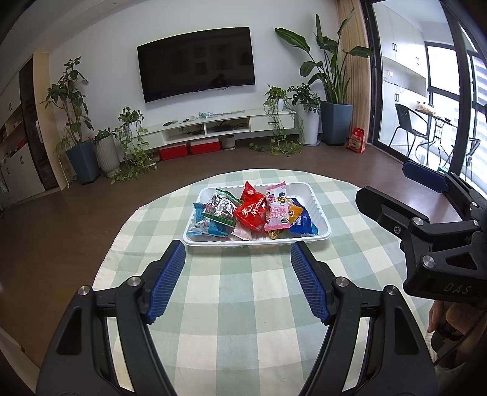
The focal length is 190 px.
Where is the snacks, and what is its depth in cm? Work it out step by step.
Position in the image: (250, 213)
Opposite edges: (246, 228), (260, 192)
Span in pixels = √((260 - 246)² + (228 - 192)²) = 39 px
Real span ≈ 8.9 cm
Depth = focal length · real span / span in pixels = 190 · 8.9 / 39 = 43.4 cm
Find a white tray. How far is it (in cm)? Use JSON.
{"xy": [320, 213], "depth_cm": 39.5}
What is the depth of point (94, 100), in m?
1.800
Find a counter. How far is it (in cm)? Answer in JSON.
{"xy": [243, 304], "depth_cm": 28.2}
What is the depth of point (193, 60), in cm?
173.9
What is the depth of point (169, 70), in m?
1.770
